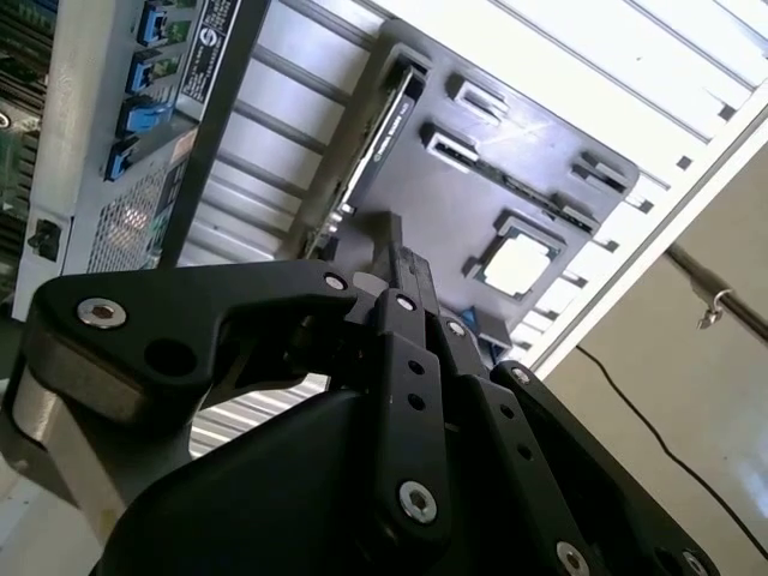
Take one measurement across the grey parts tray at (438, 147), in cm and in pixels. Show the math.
Physical size: about 21.4 cm
Opposite edges: (334, 134), (582, 246)
Apparent size = sqrt((582 - 334)^2 + (246 - 134)^2) = 272 px
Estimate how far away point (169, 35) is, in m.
0.26
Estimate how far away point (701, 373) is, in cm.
159.4
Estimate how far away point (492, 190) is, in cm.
35.9
